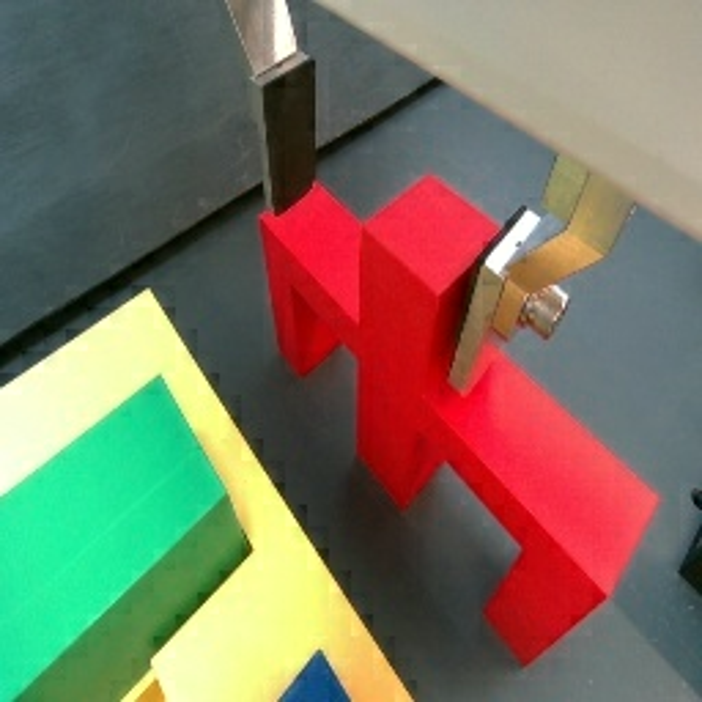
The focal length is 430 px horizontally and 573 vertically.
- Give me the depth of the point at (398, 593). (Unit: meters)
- 0.172 m
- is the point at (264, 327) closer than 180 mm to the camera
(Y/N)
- N
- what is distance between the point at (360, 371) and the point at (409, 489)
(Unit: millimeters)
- 45 mm
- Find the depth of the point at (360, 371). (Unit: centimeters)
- 16.5 cm
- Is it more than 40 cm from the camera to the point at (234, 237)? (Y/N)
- N
